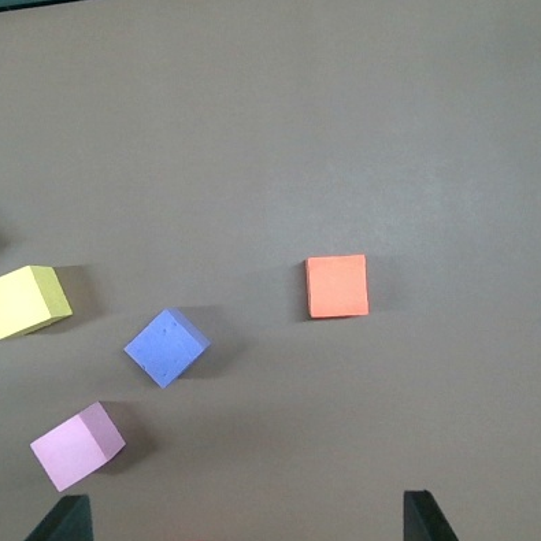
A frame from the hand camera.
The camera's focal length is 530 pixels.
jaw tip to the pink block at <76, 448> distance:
446 mm
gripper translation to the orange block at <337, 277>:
69 mm to the right, 45 mm up, 386 mm forward
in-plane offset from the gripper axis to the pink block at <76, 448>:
202 mm to the left, 133 mm down
